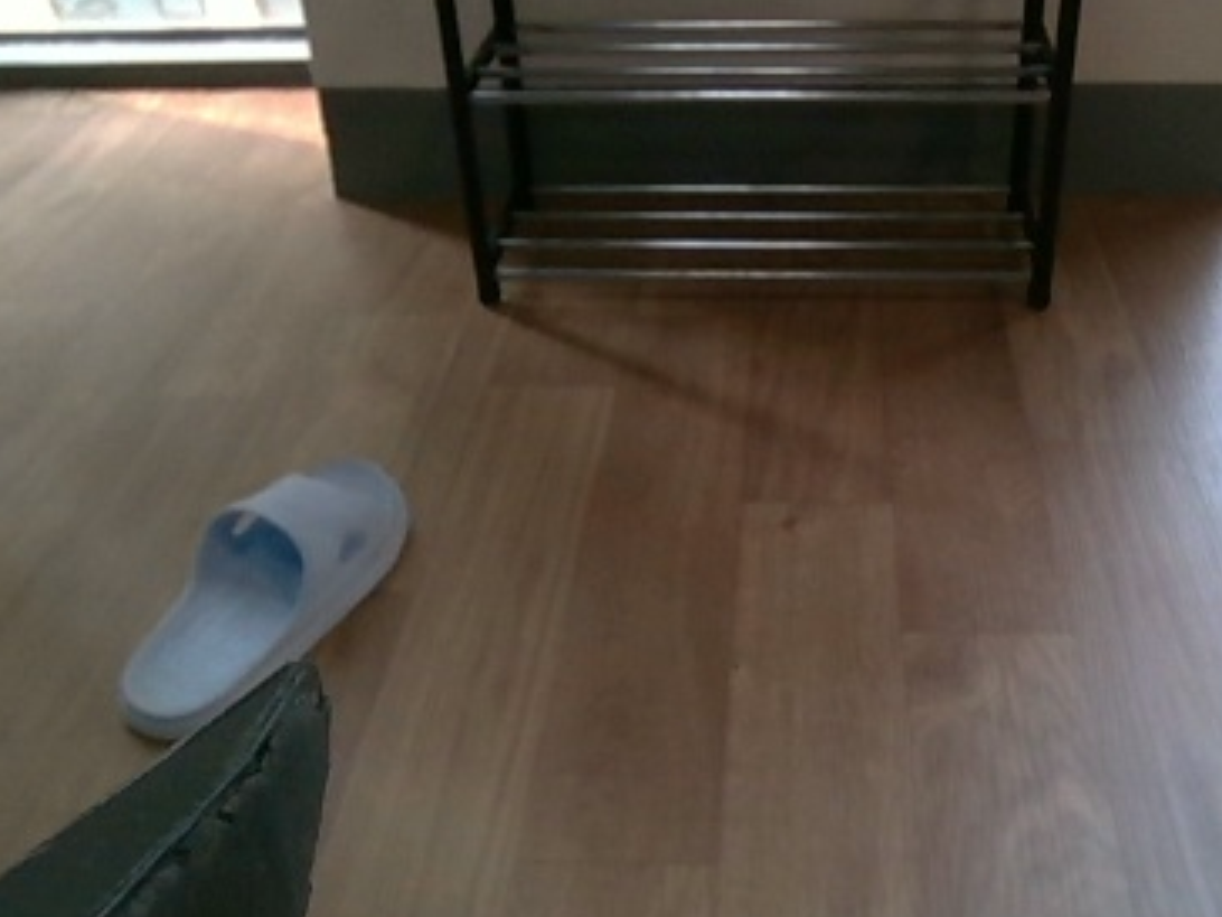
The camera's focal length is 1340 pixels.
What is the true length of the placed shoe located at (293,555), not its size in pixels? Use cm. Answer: 21.6 cm
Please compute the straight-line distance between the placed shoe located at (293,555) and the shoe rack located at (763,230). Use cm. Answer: 61.6 cm
